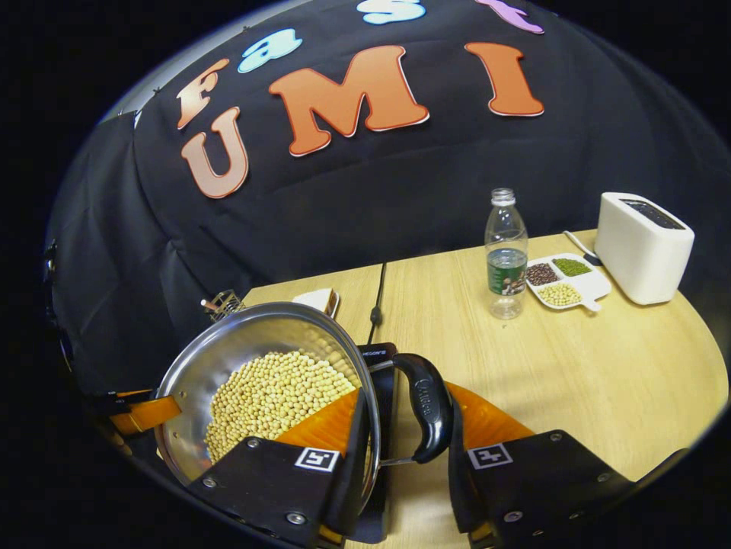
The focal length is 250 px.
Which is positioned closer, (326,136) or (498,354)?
(498,354)

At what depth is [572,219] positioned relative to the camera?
0.50m

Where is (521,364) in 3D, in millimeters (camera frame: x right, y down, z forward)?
(204, 136, 254)

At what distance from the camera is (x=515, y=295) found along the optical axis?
30.3 centimetres

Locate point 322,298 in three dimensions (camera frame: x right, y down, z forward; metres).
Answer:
(-0.089, 0.055, 0.491)

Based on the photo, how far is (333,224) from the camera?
646 mm

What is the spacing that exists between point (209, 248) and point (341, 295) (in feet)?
1.64

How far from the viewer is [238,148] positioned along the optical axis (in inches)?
20.13

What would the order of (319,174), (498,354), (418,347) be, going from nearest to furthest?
1. (498,354)
2. (418,347)
3. (319,174)

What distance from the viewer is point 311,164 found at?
0.55 metres

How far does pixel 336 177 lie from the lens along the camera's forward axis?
0.57 metres

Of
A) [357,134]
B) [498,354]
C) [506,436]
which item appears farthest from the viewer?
[357,134]

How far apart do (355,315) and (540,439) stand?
1.406ft

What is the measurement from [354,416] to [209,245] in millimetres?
791

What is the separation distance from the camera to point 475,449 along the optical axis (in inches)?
2.35

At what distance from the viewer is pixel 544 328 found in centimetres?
28.4

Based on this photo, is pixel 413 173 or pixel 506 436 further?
pixel 413 173

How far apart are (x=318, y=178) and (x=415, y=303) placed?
42.1 cm

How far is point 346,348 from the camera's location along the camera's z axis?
16.2 centimetres

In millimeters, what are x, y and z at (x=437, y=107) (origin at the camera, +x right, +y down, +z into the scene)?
(148, -446, 425)

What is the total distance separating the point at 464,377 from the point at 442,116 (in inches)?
23.73

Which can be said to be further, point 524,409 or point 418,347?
point 418,347

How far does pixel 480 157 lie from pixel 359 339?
540mm
